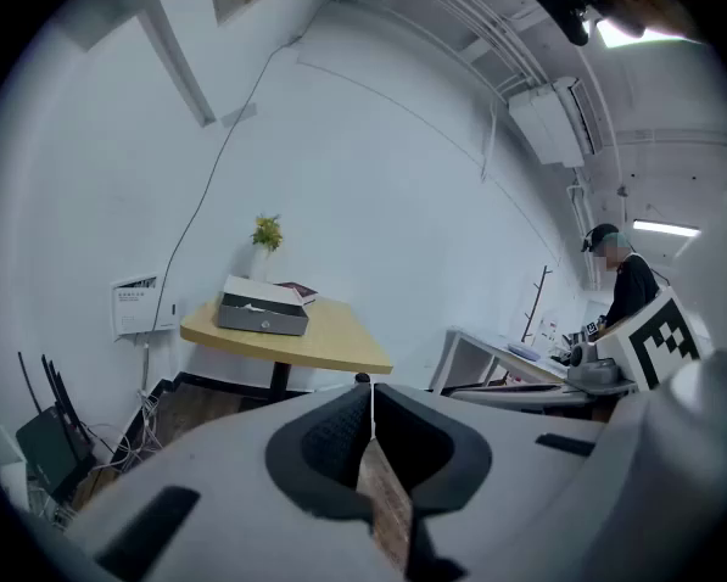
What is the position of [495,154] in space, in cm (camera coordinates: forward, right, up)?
(129.6, 125.2, 133.8)

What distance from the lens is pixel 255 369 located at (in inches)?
37.63

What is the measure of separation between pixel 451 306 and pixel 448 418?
148.8cm

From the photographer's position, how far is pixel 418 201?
1109 millimetres

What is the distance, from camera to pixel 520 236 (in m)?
1.61

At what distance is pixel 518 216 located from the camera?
5.070 feet

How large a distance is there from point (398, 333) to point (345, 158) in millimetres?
1153

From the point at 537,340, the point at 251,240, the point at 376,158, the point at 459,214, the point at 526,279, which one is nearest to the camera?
the point at 251,240

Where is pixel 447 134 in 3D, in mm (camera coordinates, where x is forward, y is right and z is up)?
(1084, 630, 1208)

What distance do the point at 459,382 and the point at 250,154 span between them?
2507 millimetres

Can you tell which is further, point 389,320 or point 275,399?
point 389,320

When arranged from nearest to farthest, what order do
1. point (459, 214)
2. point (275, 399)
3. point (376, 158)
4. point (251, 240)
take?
point (275, 399)
point (251, 240)
point (376, 158)
point (459, 214)

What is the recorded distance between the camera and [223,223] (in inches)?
30.52

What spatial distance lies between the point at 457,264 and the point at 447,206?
448 millimetres

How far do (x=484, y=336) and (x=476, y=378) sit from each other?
0.84 m

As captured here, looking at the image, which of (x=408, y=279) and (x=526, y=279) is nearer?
(x=408, y=279)

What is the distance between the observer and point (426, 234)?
117.6 cm

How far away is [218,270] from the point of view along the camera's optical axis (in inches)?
31.83

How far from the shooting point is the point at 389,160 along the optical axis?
3.241 ft

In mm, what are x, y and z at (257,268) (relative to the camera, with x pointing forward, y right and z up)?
(725, -452, 98)

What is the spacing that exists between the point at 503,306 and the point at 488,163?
1.43 meters

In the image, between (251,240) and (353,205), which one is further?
(353,205)

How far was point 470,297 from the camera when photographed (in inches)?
57.06
